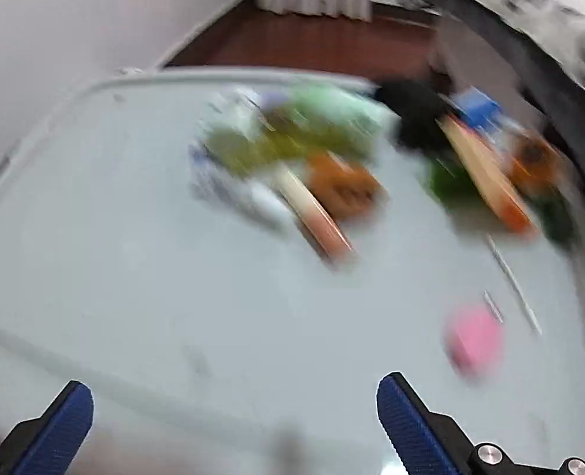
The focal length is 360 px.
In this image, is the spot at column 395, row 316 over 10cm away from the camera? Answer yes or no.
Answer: Yes
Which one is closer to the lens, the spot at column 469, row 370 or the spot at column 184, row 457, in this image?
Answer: The spot at column 184, row 457
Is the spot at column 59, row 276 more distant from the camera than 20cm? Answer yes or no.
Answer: Yes
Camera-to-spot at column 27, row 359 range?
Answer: Approximately 19.5cm
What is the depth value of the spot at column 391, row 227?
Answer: Approximately 27.5cm
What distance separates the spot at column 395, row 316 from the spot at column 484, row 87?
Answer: Approximately 79.1cm
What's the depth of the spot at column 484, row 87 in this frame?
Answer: Approximately 74.9cm
